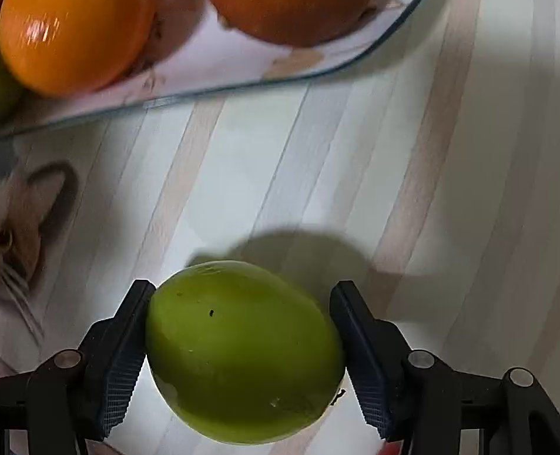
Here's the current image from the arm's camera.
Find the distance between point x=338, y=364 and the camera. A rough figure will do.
10cm.
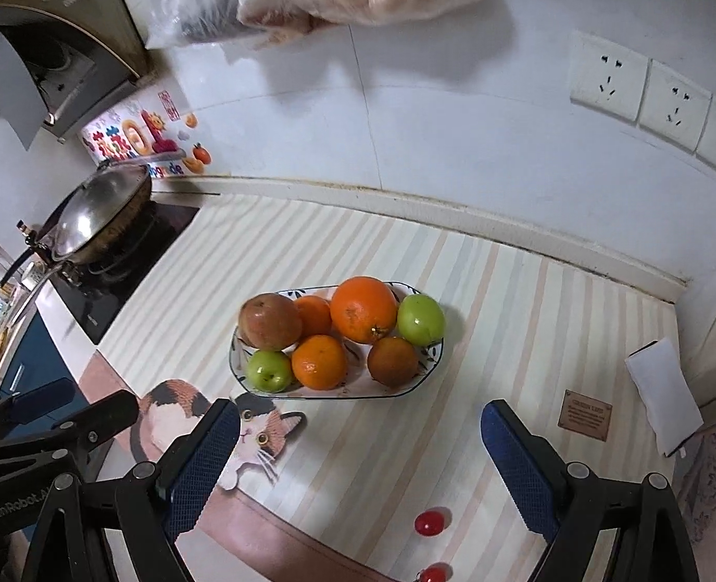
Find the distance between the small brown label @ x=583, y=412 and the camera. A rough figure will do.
30cm.
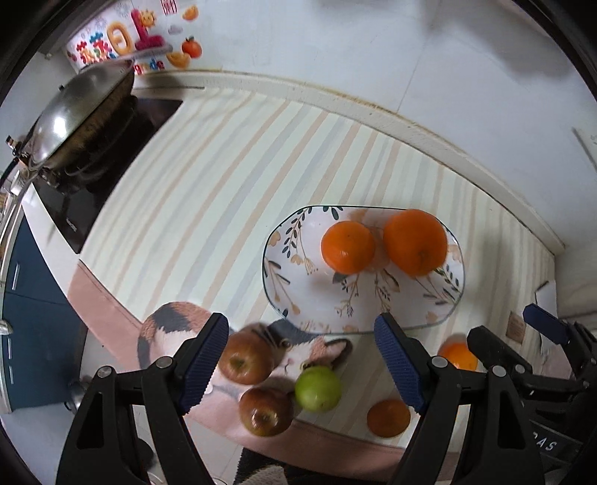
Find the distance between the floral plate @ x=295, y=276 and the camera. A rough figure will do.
28cm.
